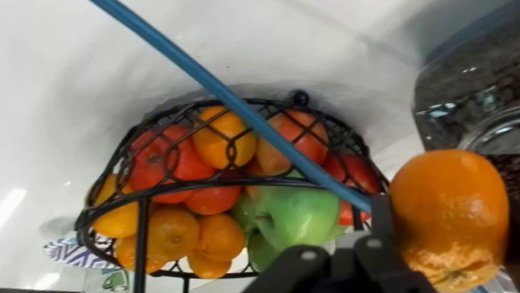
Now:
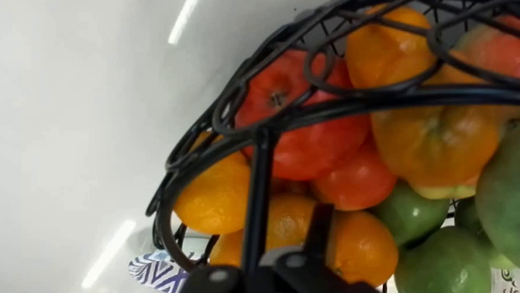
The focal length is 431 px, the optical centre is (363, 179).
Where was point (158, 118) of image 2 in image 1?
[68, 151]
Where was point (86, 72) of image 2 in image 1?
[12, 127]
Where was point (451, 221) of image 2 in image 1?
hidden
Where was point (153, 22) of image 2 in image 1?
[64, 104]
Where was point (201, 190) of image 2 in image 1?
[109, 216]
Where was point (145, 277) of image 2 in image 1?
[57, 255]
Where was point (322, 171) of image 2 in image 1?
[187, 198]
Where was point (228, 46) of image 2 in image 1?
[119, 115]
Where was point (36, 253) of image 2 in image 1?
out of view
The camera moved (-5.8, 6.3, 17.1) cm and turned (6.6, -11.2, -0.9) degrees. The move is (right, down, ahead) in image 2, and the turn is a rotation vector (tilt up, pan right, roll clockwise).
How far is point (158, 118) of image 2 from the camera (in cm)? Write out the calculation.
Same point in image 1: (68, 151)
Lens distortion: small
Corrected for the turn = (68, 151) rotated by (-6.6, 11.2, 0.9) degrees = (179, 198)
Disparity in y = 198 - 118 = 80 px
Pixels from centre = 198 - 179 = 19 px
Depth = (focal length · move down - pixels from centre · move ahead) / disparity = (431 · 6.3 - 19 · 17.1) / 80 = (2715.3 - 324.9) / 80 = 2390.4 / 80 = 29.9 cm
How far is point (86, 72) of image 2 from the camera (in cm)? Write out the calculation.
Same point in image 1: (12, 127)
Lens distortion: small
Corrected for the turn = (12, 127) rotated by (-6.6, 11.2, 0.9) degrees = (136, 176)
Disparity in y = 176 - 72 = 104 px
Pixels from centre = 176 - 179 = -3 px
Depth = (focal length · move down - pixels from centre · move ahead) / disparity = (431 · 6.3 - (-3) · 17.1) / 104 = (2715.3 - (-51.3)) / 104 = 2766.6 / 104 = 26.6 cm
